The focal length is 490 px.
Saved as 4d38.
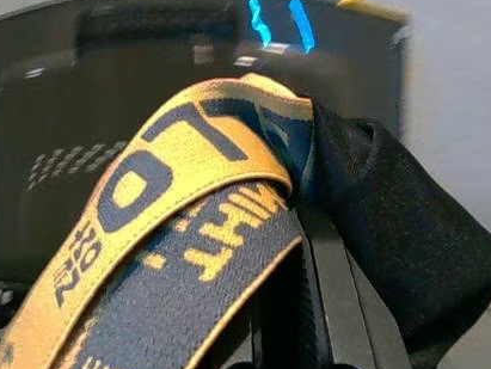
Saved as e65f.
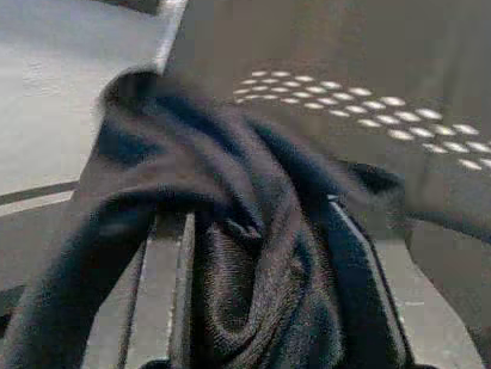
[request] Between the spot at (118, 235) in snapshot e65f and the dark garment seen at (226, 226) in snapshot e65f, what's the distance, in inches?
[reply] approximately 0.8 inches
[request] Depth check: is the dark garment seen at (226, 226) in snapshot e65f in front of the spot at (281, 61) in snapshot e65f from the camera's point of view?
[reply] yes
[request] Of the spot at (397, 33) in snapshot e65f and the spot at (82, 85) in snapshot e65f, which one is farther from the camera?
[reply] the spot at (82, 85) in snapshot e65f
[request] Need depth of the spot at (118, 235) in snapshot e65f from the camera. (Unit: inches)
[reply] approximately 3.7 inches
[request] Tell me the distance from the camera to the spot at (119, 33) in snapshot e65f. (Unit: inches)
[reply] approximately 22.6 inches
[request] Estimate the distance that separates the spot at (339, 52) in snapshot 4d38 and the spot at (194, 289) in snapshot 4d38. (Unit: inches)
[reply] approximately 13.0 inches
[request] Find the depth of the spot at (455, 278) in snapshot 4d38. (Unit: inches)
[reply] approximately 3.9 inches
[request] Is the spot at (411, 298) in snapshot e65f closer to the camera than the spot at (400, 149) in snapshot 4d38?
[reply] yes
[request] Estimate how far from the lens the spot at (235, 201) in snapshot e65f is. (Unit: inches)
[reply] approximately 3.7 inches
